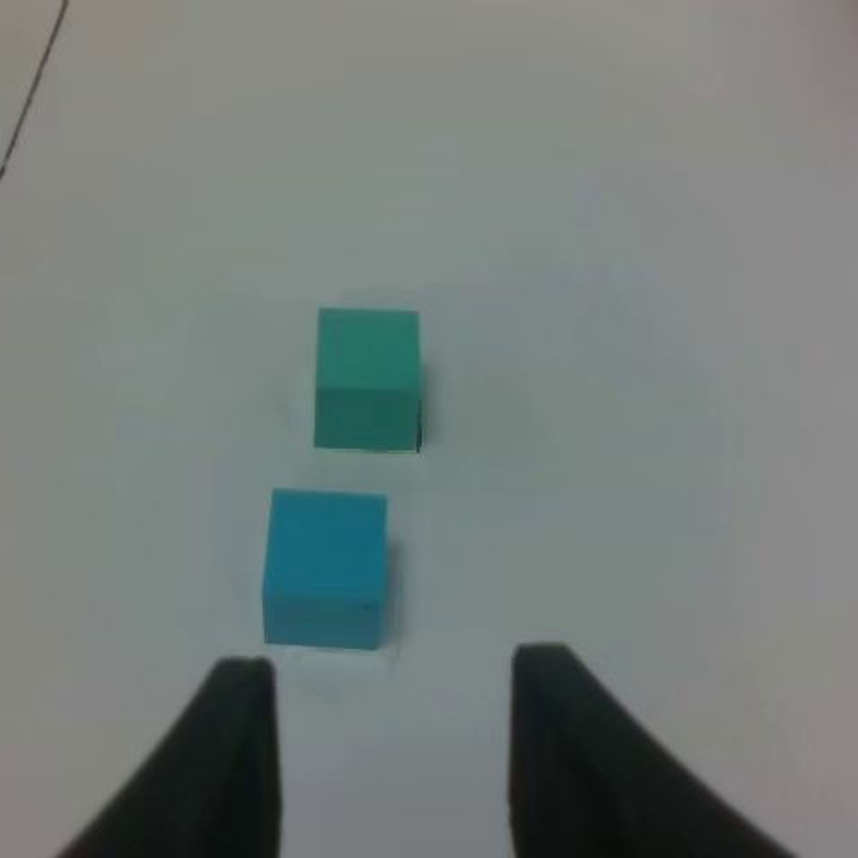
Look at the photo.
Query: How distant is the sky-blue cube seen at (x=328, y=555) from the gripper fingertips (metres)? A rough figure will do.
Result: ~0.25 m
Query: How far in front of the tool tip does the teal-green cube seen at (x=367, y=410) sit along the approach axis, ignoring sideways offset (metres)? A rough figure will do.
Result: ~0.29 m
